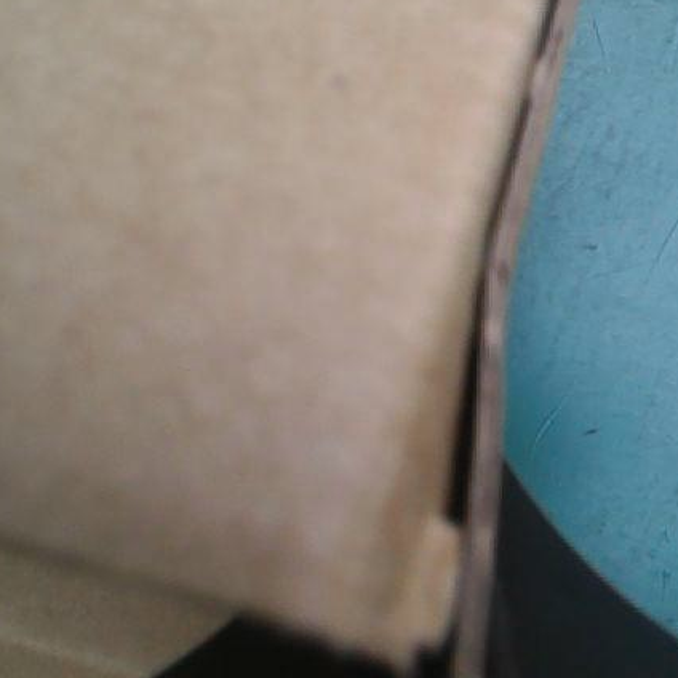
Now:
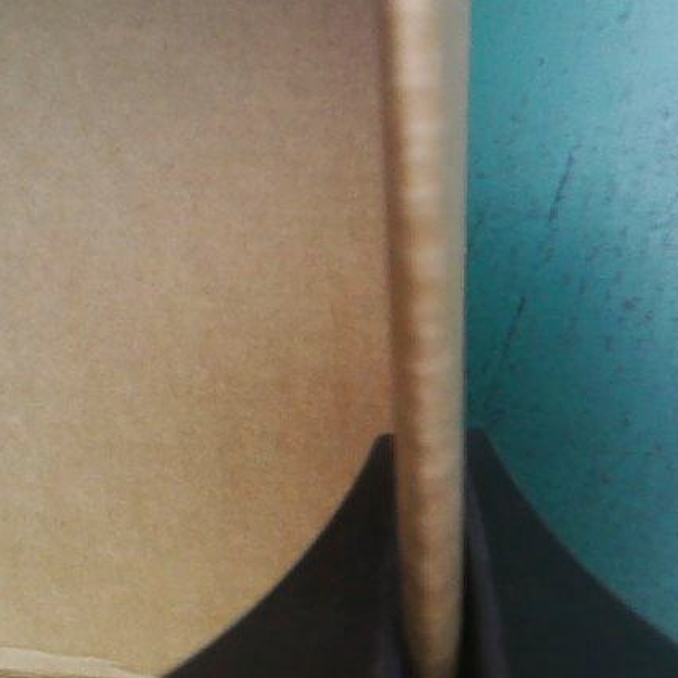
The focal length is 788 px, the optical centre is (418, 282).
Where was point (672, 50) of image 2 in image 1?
out of view
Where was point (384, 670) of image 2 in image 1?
on the gripper
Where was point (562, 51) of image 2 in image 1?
out of view
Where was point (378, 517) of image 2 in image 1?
on the gripper
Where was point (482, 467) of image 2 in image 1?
on the gripper
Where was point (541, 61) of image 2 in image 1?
out of view
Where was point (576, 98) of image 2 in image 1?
out of view
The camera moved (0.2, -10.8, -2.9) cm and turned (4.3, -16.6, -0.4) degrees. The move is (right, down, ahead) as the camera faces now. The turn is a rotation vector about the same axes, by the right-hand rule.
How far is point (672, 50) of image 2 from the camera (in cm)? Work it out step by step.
Same point in image 1: out of view, so can't triangulate
Estimated depth ≈ 28.3 cm
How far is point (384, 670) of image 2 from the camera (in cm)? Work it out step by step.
Same point in image 1: it moves with the camera, so can't triangulate
Estimated depth ≈ 6.4 cm
